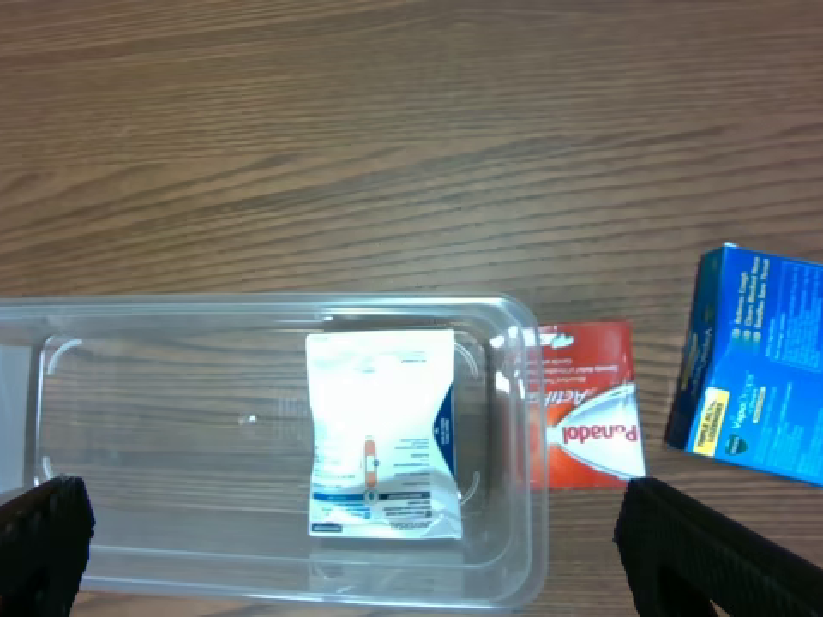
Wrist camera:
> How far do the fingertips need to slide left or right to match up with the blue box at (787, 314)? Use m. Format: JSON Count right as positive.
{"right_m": 0.224}
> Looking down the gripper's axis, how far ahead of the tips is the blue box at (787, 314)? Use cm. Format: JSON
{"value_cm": 18.4}
